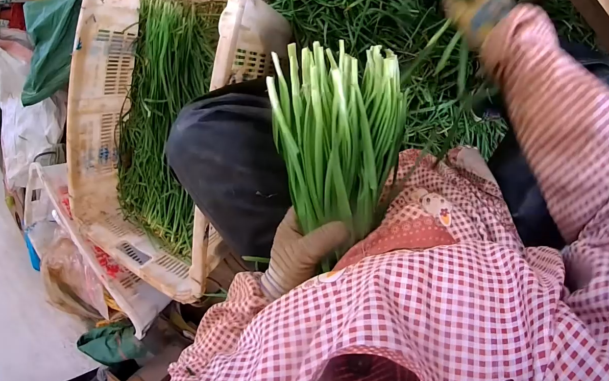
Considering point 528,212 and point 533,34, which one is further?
point 528,212

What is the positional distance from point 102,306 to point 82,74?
2.133ft

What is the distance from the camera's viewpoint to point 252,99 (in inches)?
15.25

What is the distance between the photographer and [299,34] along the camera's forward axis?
69.3 centimetres

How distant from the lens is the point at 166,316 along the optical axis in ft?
3.553

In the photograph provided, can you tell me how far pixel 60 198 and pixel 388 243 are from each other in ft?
3.213

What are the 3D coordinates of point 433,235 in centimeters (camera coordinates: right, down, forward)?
(12.7, 4.8, 29.1)

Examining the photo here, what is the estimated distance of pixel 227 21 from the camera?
41.1 cm

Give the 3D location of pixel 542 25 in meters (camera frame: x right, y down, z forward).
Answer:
(0.231, -0.145, 0.203)

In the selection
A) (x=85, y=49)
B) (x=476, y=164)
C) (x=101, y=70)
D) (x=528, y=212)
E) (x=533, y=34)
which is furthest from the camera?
(x=101, y=70)

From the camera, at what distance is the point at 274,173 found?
15.28 inches

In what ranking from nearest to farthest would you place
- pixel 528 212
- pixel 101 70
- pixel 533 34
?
pixel 533 34
pixel 528 212
pixel 101 70

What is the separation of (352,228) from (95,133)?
0.751 metres

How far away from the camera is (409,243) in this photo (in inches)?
11.63

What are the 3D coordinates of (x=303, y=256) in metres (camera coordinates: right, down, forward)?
(-0.001, 0.068, 0.321)

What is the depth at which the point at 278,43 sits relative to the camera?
2.153ft

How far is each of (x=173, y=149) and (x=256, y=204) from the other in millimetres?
124

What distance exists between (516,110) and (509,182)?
110 millimetres

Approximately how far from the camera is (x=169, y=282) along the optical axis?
0.645 m

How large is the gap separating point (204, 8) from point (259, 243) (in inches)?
21.58

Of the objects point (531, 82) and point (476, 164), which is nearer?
point (531, 82)

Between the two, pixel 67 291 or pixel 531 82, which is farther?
pixel 67 291

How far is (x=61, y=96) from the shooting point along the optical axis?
3.233ft
